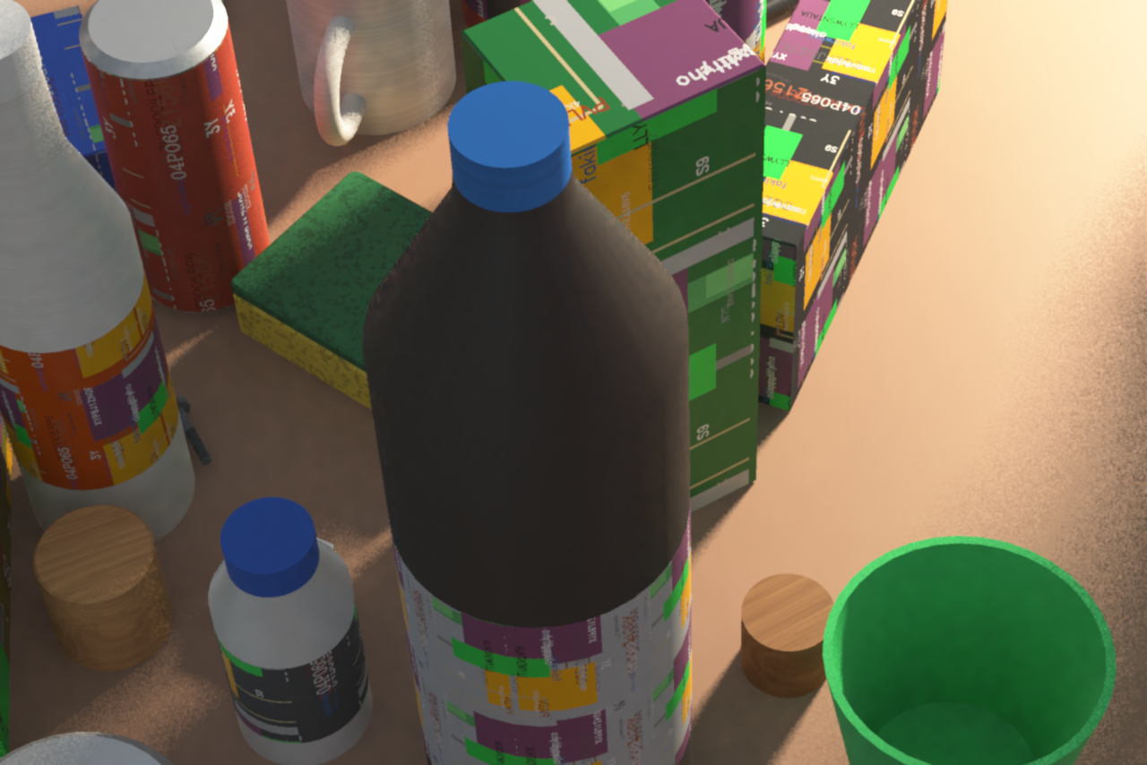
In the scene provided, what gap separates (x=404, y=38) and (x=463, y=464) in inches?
15.62

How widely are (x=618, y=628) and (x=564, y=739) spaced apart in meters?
0.053

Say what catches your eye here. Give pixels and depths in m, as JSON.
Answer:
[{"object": "mug", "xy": [372, 64], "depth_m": 1.056}]

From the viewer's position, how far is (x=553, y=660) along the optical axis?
0.756 metres

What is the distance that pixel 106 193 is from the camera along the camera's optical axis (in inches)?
33.77

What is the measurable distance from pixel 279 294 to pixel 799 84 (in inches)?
8.27

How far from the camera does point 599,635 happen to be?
75.2 centimetres

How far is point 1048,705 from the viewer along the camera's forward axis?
2.849 feet

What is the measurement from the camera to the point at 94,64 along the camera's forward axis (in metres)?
0.932

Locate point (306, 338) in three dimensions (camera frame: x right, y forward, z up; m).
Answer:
(-0.100, 0.989, 0.017)

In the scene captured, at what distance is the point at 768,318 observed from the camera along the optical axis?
3.117 feet

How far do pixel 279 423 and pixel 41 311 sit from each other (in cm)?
15.8

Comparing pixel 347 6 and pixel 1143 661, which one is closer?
pixel 1143 661

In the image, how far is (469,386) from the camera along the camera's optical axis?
678 mm

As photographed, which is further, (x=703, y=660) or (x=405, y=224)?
(x=405, y=224)

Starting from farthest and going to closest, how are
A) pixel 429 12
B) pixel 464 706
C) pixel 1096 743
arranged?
pixel 429 12
pixel 1096 743
pixel 464 706

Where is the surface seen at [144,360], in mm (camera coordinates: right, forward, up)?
(-146, 898, 7)

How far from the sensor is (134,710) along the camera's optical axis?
35.98 inches
